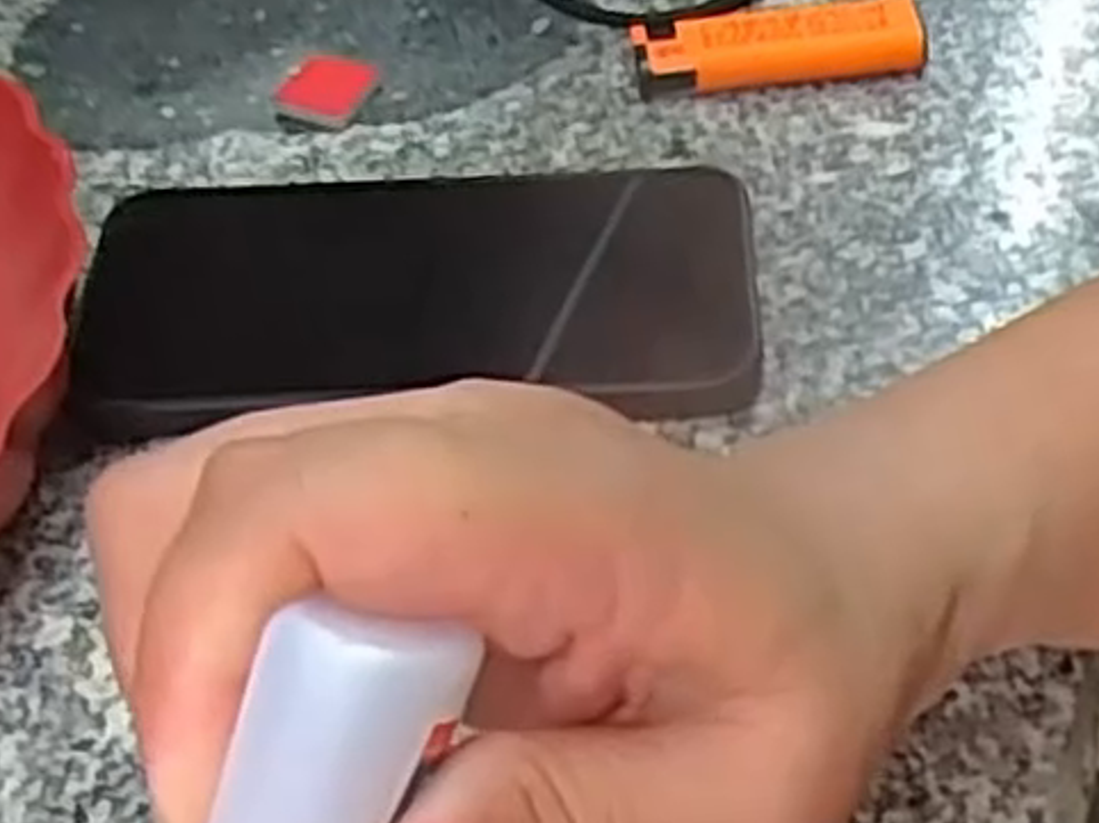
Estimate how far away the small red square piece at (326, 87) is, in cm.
43.2
